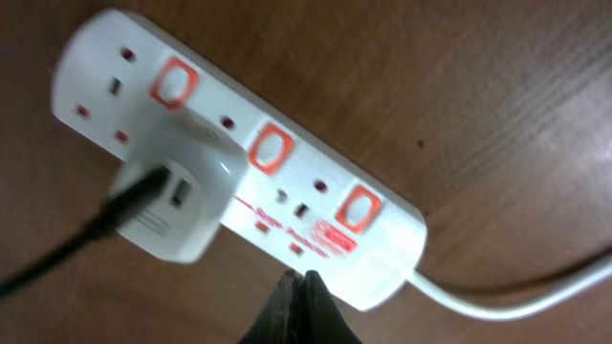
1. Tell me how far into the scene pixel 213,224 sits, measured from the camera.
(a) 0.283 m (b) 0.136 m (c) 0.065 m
(b) 0.136 m
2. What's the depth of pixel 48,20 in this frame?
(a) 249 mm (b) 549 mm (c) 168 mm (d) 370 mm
(c) 168 mm
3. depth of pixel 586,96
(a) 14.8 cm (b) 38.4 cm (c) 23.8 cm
(a) 14.8 cm
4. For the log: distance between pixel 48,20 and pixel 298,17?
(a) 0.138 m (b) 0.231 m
(a) 0.138 m
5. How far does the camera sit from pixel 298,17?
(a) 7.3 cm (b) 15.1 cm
(b) 15.1 cm
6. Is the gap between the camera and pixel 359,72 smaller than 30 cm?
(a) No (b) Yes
(b) Yes
